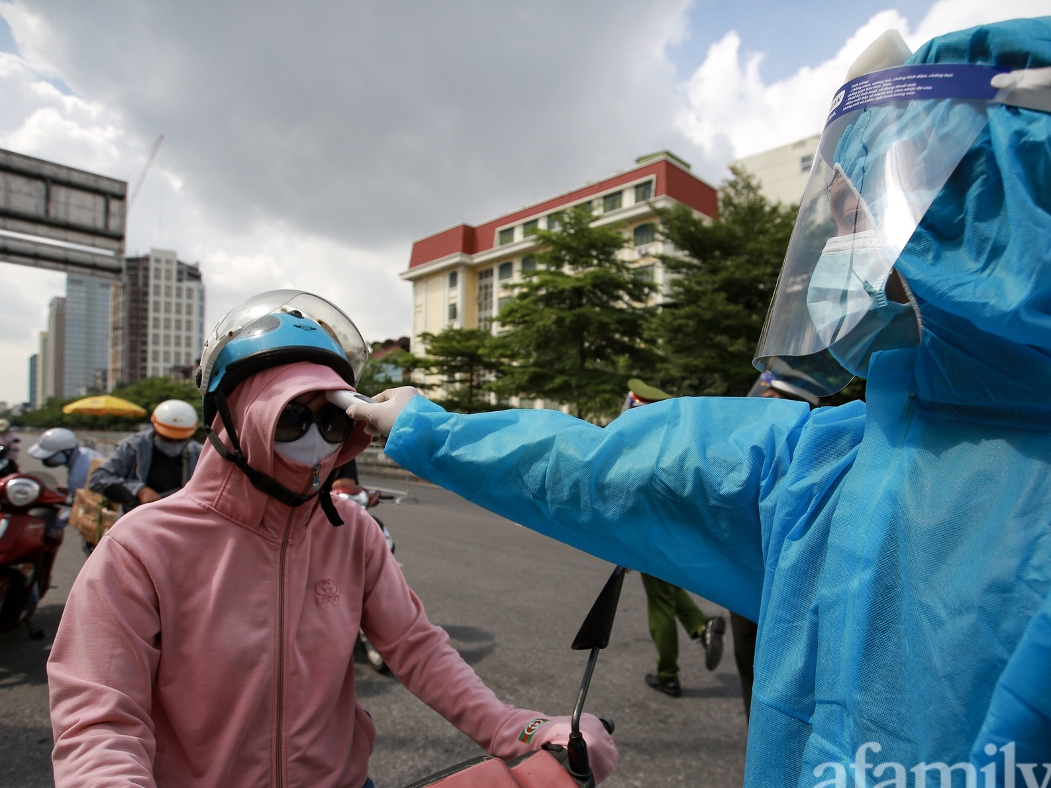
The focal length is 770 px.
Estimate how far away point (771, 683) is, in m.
0.707
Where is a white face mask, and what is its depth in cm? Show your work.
Location: (848, 283)
Edges: (821, 341), (871, 231)
Span in pixels = sqrt((871 - 821)**2 + (341 - 231)**2) = 121 px
Actual span ~ 11.6 cm
Distance from the camera = focal length * actual span / span in pixels = 770 * 11.6 / 121 = 73.8 cm
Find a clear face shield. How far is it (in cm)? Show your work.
Location: (883, 208)
Edges: (772, 373), (981, 68)
Span in pixels = sqrt((981 - 772)**2 + (373 - 68)**2) = 370 px
Actual span ~ 34.5 cm
Distance from the camera = focal length * actual span / span in pixels = 770 * 34.5 / 370 = 71.8 cm
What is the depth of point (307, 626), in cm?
97.5
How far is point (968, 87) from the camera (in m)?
0.655
